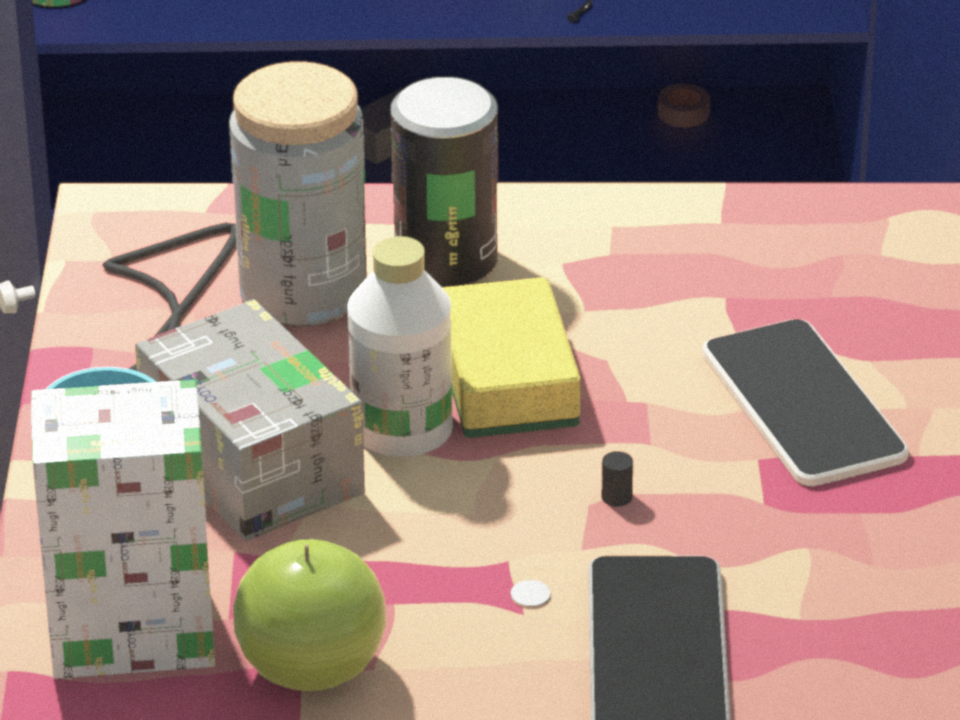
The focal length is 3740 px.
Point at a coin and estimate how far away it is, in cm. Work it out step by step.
Pixel: (530, 594)
Opposite edges: (511, 594), (549, 594)
Size in pixels = 549 - 511 = 38 px
Actual size ≈ 2.2 cm
Depth = focal length × actual size / size in pixels = 3740 × 2.2 / 38 = 216.5 cm
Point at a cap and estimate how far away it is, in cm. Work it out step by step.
Pixel: (617, 478)
Opposite edges: (616, 506), (618, 451)
Size in pixels = √((618 - 616)² + (506 - 451)²) = 55 px
Actual size ≈ 3.3 cm
Depth = focal length × actual size / size in pixels = 3740 × 3.3 / 55 = 224.4 cm
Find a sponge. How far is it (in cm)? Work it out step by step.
Pixel: (511, 359)
Opposite edges: (452, 363), (571, 351)
Size in pixels = √((571 - 452)² + (363 - 351)²) = 120 px
Actual size ≈ 7.3 cm
Depth = focal length × actual size / size in pixels = 3740 × 7.3 / 120 = 227.5 cm
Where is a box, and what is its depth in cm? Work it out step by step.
Pixel: (263, 418)
Opposite edges: (211, 315), (316, 512)
Size in pixels = √((316 - 211)² + (512 - 315)²) = 223 px
Actual size ≈ 13.9 cm
Depth = focal length × actual size / size in pixels = 3740 × 13.9 / 223 = 233.1 cm
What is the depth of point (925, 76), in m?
3.376
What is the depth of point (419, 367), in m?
2.198
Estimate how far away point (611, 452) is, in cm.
219.2
